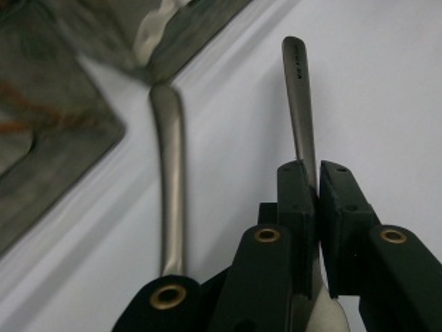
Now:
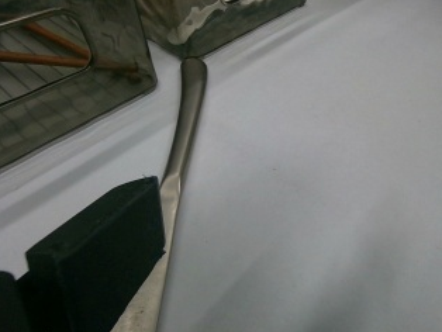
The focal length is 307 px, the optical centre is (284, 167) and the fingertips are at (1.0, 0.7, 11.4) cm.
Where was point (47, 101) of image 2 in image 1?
[3, 187]
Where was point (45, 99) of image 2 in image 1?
[1, 187]
